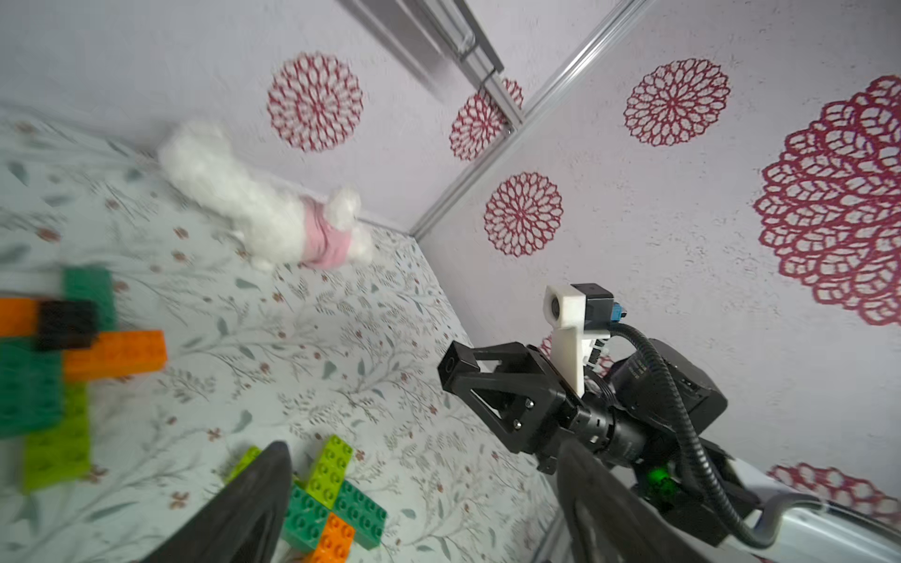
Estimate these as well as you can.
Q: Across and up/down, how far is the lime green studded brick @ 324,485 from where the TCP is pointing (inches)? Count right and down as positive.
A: (-4.2, 9.2)
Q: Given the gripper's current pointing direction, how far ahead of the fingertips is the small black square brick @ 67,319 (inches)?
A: 5.5
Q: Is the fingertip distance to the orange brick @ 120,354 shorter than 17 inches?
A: yes
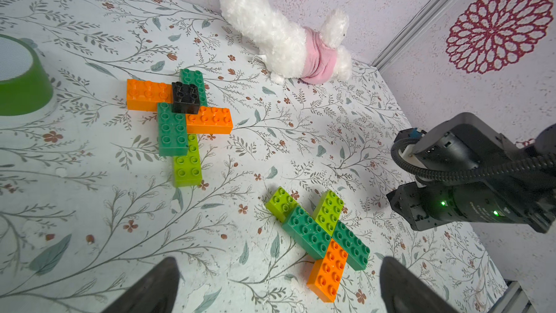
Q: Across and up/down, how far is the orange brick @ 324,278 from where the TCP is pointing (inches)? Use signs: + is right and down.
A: (2.1, 6.4)
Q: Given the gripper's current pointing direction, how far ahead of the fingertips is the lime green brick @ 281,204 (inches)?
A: 6.8
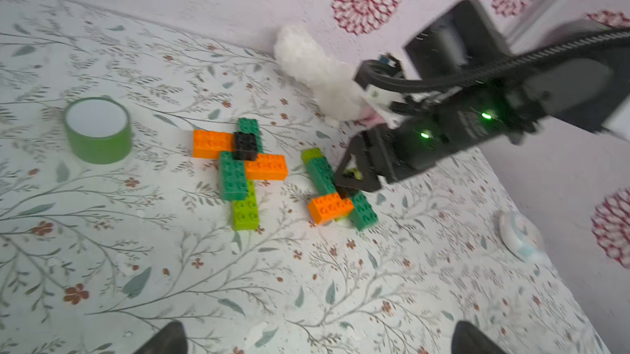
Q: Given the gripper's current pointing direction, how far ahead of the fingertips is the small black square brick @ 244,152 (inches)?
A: 11.4
